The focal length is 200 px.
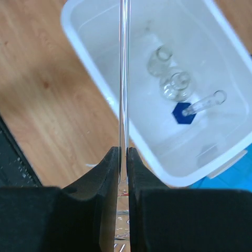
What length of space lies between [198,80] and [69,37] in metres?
0.29

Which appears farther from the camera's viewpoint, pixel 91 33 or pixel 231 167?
pixel 231 167

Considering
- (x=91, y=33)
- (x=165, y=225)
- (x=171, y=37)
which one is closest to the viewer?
(x=165, y=225)

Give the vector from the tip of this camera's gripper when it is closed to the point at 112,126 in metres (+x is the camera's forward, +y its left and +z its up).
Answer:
(0.316, 0.029, 0.017)

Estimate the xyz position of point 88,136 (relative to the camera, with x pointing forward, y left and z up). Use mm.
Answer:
(458, 83, -24)

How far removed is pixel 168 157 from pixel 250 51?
1.169 ft

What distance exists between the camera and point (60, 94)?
463 millimetres

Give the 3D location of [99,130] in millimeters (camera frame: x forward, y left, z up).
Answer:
(462, 59, -10)

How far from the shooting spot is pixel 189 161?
0.34 meters

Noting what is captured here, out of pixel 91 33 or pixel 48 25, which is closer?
pixel 91 33

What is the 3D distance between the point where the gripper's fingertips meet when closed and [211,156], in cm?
21.2

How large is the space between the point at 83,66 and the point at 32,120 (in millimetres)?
166

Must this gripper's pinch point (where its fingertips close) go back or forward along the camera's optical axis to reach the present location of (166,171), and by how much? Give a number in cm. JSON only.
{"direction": "forward", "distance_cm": 14.0}

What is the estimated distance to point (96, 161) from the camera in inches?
17.89

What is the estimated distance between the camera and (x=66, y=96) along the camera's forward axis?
0.46 m

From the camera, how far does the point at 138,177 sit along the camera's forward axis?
0.291 feet

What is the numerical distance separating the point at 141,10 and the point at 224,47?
181 millimetres

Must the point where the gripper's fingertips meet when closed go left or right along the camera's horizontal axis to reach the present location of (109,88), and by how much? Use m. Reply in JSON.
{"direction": "left", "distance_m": 0.023}

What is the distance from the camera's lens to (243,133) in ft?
1.05

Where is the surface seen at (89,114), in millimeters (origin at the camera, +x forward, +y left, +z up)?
(464, 82, 27)

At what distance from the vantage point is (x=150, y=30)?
1.605 feet

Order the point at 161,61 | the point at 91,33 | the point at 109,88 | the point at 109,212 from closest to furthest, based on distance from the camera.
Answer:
the point at 109,212
the point at 109,88
the point at 91,33
the point at 161,61

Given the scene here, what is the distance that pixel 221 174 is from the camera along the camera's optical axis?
0.47 metres

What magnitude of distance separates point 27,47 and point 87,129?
0.23 metres

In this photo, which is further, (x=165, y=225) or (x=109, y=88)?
(x=109, y=88)

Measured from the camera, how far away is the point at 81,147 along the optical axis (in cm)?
45.5

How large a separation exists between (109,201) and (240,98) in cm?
37.4
